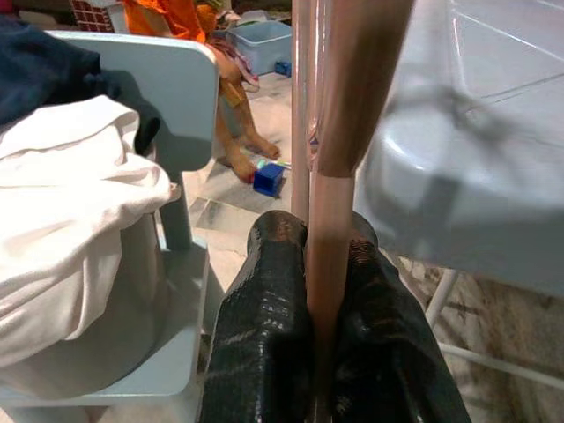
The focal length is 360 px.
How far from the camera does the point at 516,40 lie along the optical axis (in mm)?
216

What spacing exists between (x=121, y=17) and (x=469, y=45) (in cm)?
117.9

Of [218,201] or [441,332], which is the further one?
[218,201]

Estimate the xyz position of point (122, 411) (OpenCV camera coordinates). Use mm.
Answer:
(-334, 405, 723)

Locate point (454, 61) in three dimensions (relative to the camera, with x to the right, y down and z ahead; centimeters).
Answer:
(8.8, -8.0, 18.4)

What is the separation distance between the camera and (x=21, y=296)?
22.0 cm

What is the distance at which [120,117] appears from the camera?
336mm

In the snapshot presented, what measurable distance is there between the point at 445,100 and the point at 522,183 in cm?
5.2

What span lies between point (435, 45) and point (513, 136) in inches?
3.29

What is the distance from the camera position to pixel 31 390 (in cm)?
42.1

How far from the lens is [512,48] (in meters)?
0.207

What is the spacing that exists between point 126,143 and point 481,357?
0.858 metres

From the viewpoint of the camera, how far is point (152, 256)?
1.471ft

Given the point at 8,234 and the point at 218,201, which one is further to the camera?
the point at 218,201

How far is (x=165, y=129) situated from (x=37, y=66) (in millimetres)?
170

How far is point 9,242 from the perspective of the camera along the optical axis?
0.234 meters

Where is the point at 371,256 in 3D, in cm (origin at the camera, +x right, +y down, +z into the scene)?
(1.7, 0.8, 7.0)

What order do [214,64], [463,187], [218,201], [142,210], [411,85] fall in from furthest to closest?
1. [218,201]
2. [214,64]
3. [142,210]
4. [411,85]
5. [463,187]

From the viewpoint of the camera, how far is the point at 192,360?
52.2 cm

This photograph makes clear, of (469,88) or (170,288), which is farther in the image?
(170,288)

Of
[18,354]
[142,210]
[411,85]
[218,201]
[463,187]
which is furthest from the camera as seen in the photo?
[218,201]

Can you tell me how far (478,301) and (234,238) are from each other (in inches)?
26.71

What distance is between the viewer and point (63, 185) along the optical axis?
0.904 feet
